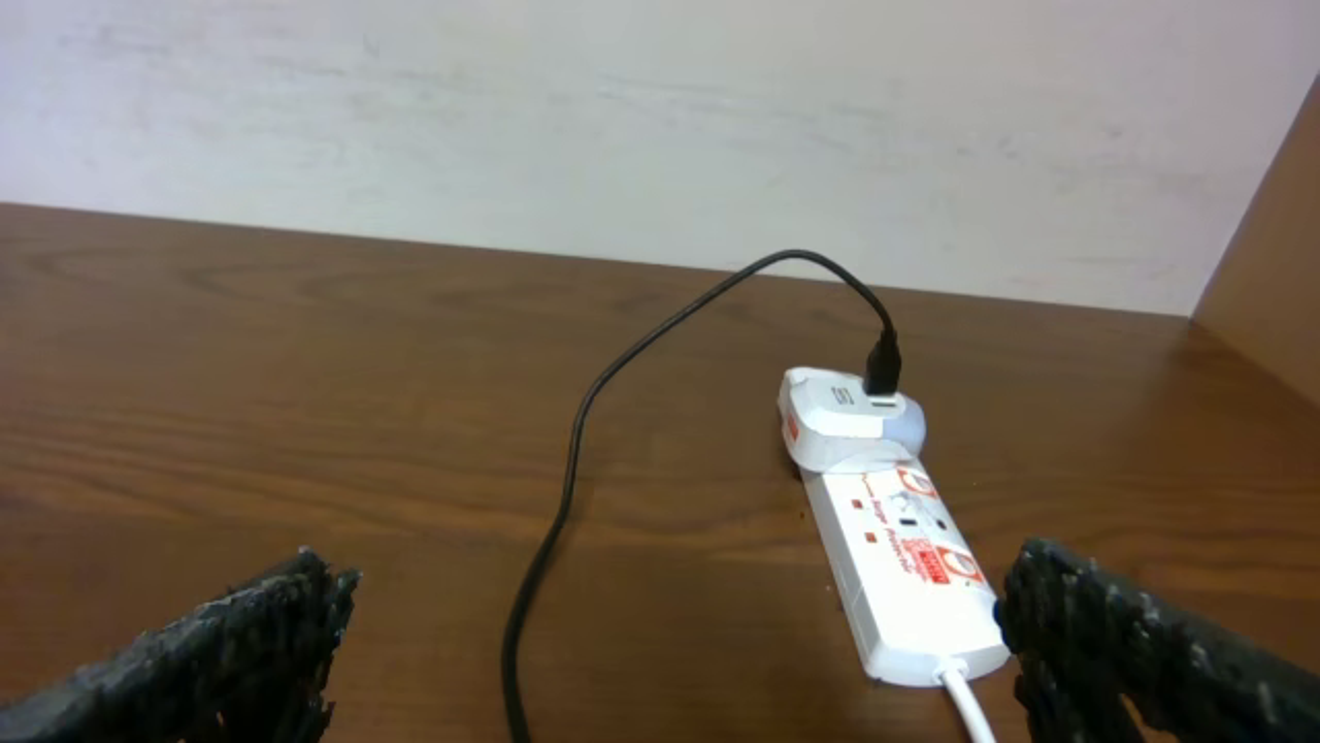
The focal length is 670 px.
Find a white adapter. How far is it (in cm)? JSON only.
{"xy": [914, 587], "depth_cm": 28.7}
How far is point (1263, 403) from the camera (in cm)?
51.3
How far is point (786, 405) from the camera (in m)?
0.367
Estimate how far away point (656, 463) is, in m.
0.381
